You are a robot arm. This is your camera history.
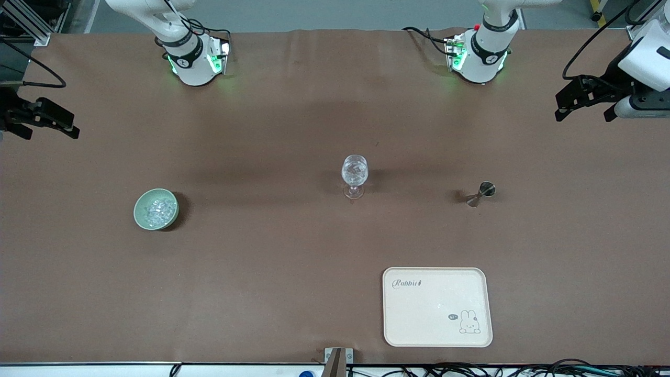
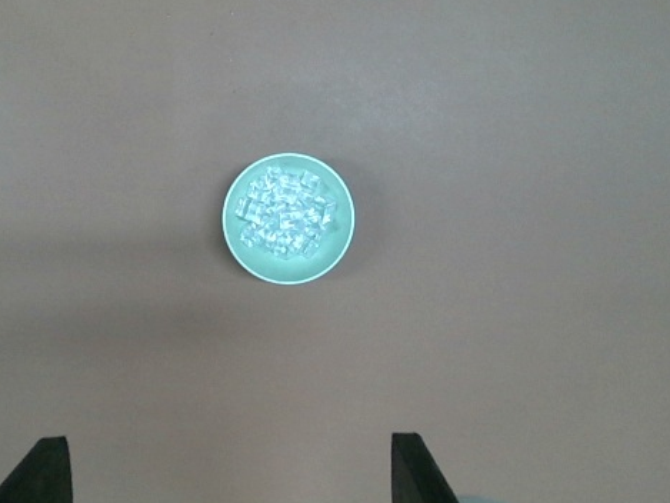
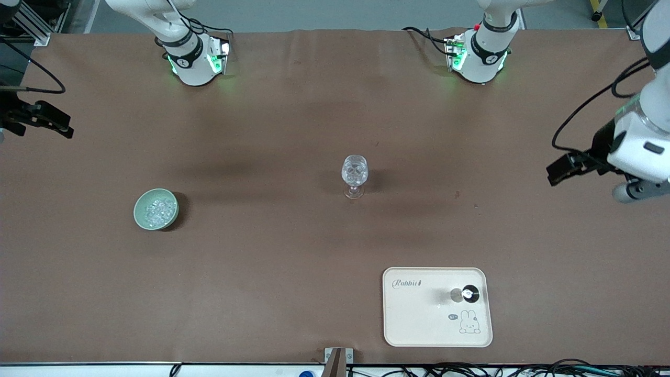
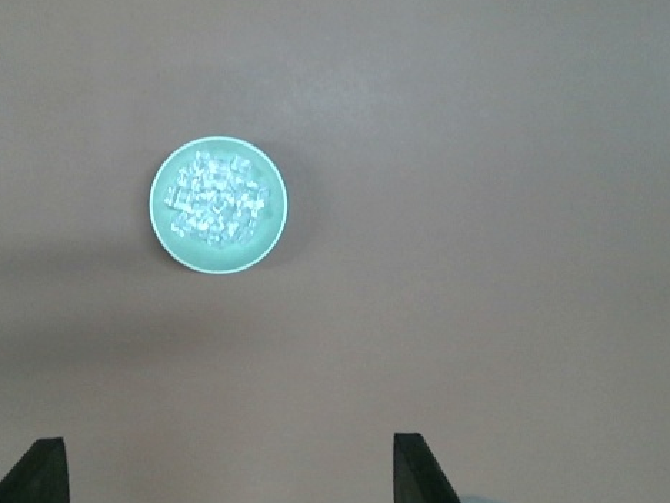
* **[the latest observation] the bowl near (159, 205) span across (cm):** 13.7
